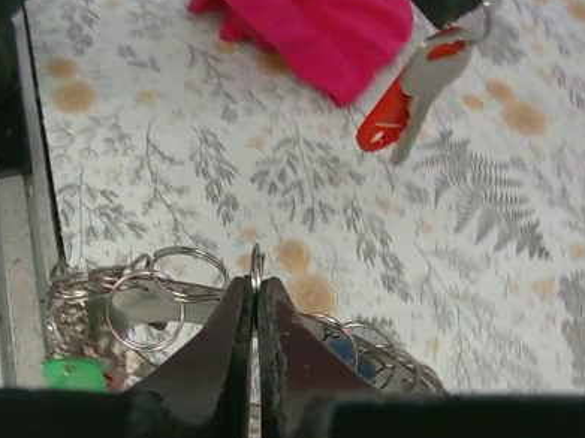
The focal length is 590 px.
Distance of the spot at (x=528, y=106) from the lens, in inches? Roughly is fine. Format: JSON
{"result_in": 25}
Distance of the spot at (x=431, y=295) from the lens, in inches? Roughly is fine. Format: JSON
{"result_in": 19}
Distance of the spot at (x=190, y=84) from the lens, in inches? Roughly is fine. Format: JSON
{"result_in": 22}
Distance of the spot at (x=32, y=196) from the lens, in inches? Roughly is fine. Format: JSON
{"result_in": 19}
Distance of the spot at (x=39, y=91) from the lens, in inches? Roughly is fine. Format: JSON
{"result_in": 21}
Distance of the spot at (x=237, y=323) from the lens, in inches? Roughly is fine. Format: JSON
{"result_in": 4}
